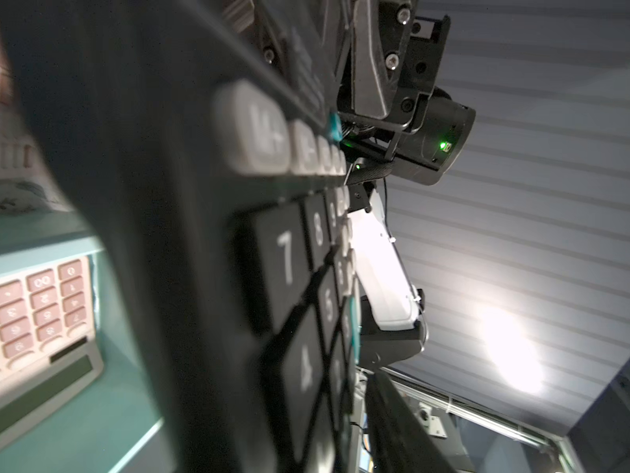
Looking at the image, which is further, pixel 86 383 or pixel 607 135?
pixel 607 135

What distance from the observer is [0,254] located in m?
0.129

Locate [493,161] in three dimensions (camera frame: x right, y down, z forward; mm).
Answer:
(393, -156, 594)

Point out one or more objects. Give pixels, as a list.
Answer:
- black calculator [288,261]

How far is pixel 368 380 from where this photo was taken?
91mm

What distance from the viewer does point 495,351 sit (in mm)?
727

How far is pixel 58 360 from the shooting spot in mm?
255

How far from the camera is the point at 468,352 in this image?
2.472 ft

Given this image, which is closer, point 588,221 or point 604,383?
point 588,221

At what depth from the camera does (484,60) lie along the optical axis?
0.546m

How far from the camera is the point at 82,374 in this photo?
276 mm

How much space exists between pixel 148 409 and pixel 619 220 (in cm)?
87.3

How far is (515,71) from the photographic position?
53.7 cm

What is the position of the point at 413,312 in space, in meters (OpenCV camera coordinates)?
(0.122, 0.089, 0.333)

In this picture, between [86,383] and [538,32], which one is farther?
[538,32]

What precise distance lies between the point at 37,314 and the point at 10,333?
0.019 metres

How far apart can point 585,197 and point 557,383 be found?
0.460 m

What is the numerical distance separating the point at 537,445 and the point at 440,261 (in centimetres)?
55.9
